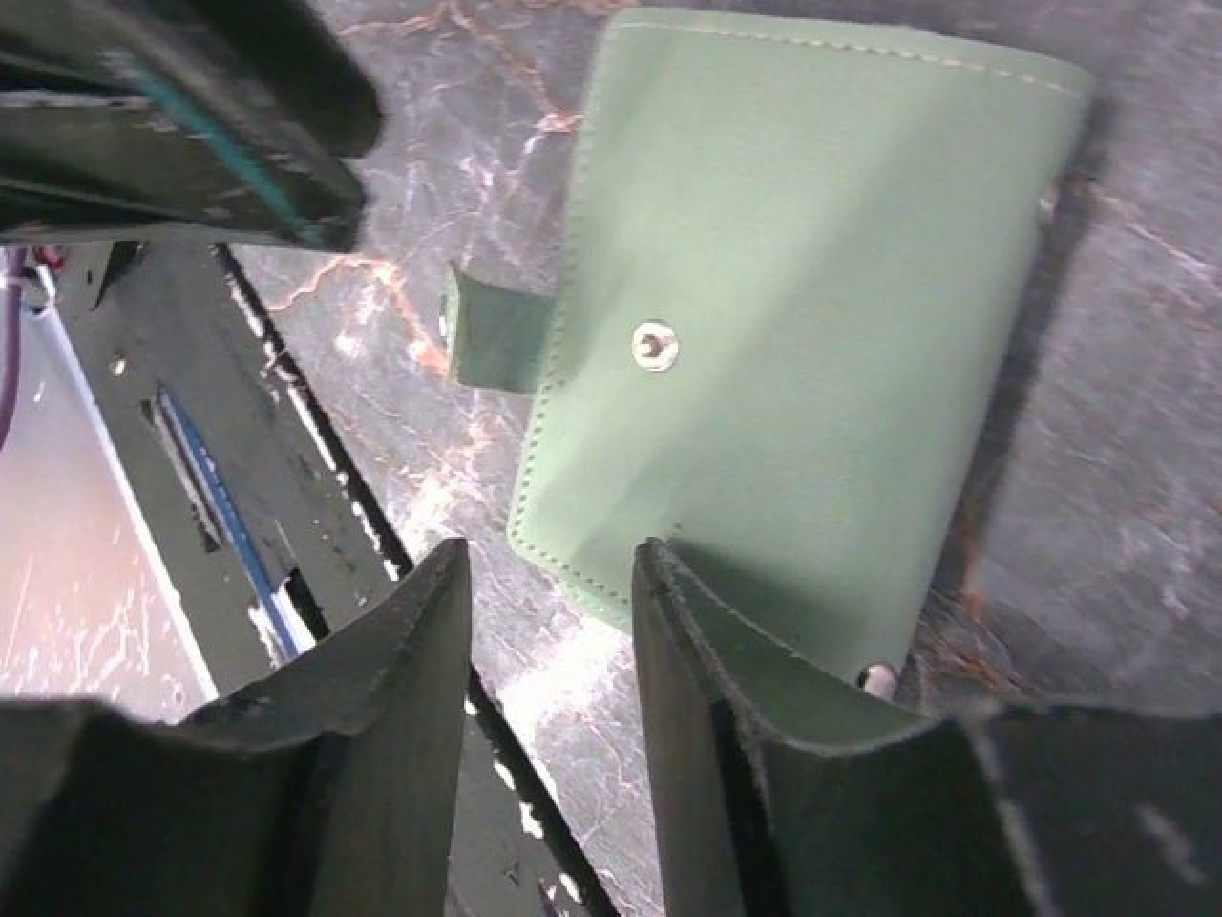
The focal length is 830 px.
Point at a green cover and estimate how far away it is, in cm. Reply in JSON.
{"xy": [820, 161], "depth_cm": 11.5}
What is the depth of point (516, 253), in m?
0.186
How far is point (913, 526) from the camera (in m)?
0.118
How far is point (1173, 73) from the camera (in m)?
0.105
